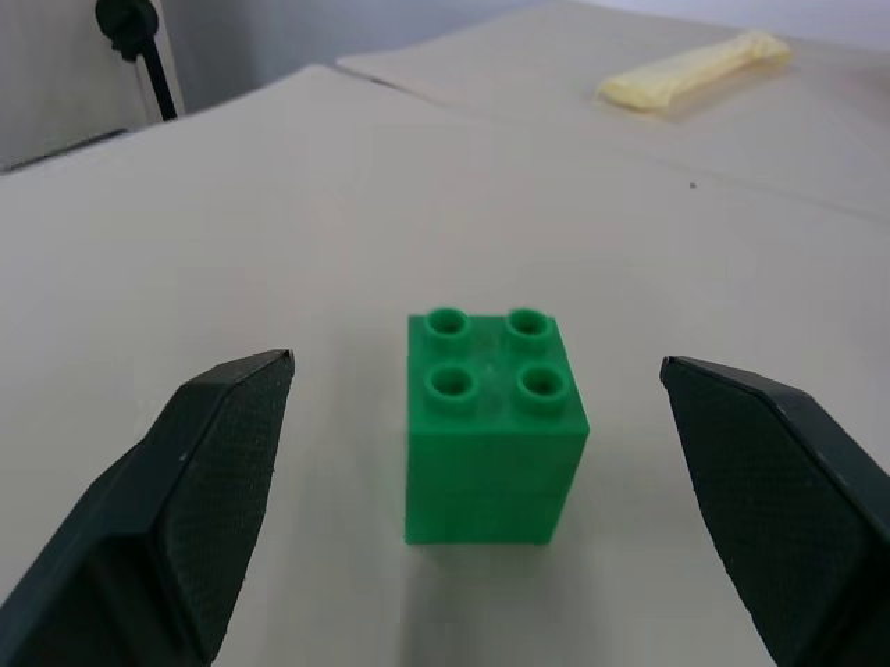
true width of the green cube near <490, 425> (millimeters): 30
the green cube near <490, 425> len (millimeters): 48
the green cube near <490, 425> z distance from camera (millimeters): 93
